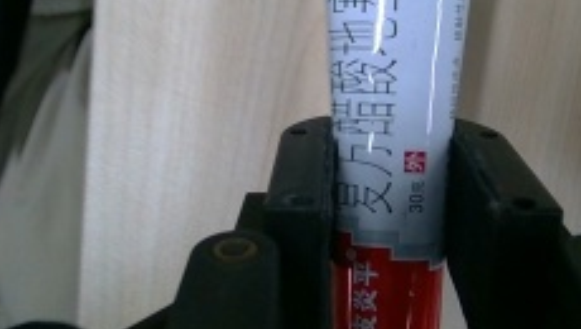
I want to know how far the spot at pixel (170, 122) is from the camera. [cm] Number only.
17.2
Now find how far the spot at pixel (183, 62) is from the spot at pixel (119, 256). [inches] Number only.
2.6
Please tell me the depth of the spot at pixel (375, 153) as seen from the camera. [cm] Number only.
9.1
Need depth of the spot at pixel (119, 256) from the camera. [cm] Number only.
18.3
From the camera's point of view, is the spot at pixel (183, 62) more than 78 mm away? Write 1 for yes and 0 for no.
1
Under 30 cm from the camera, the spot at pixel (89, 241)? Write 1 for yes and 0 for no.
1
